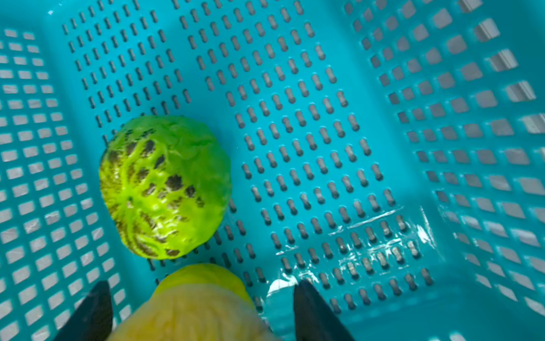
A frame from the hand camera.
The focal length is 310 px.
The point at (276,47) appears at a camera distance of 19.9 cm.
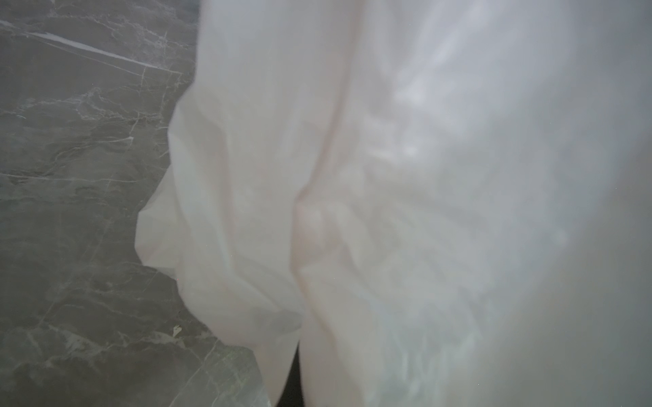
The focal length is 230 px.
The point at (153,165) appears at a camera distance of 19.4 cm.
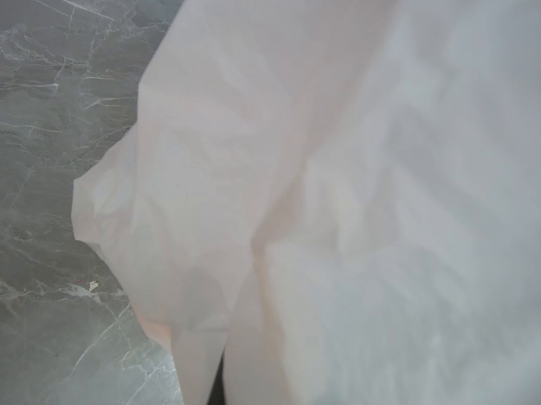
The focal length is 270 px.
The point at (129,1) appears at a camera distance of 21.4 cm.
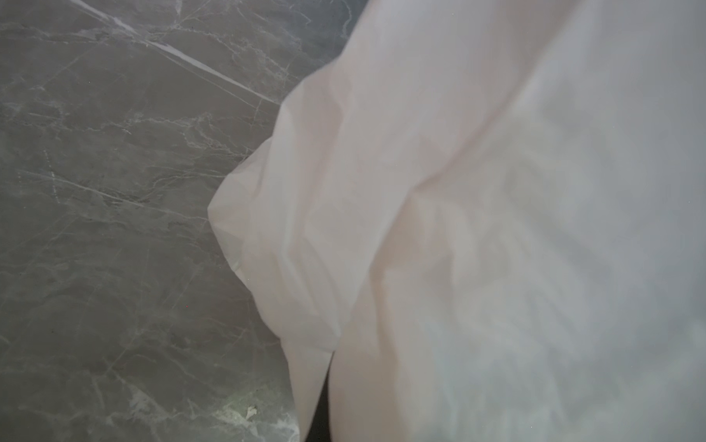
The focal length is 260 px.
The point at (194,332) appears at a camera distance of 17.8 cm.
